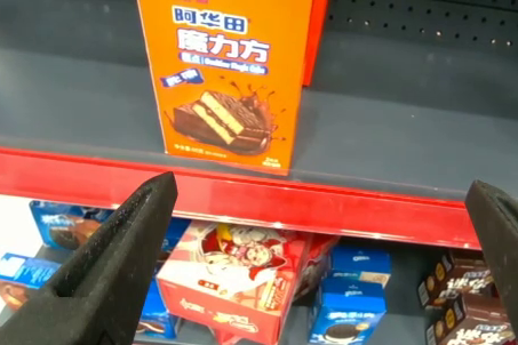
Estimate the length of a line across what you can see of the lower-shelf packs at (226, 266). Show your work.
Physical span ≈ 15.7 cm
Edge pixels: (179, 241), (291, 301)
Apparent span = √((291 - 179)² + (301 - 241)²) = 127 px
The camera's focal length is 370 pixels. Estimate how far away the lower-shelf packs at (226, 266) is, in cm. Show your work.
Depth = focal length · physical span / apparent span = 370 · 15.7 / 127 = 45.7 cm
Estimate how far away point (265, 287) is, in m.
0.431
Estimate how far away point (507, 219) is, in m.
0.105
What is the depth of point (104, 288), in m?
0.080
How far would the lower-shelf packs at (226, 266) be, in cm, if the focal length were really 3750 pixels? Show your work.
Depth = focal length · physical span / apparent span = 3750 · 15.7 / 127 = 463.6 cm
